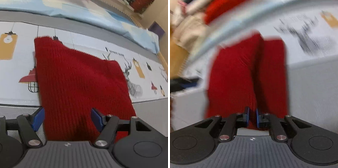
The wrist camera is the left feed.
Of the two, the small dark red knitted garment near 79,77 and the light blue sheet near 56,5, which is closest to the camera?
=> Looks like the small dark red knitted garment.
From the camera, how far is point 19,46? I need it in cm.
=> 29 cm, roughly.
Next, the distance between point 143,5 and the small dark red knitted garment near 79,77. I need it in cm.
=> About 150 cm apart.
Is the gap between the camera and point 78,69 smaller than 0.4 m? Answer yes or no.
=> Yes
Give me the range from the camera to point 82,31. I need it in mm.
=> Roughly 494 mm.
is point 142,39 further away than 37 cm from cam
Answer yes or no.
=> Yes
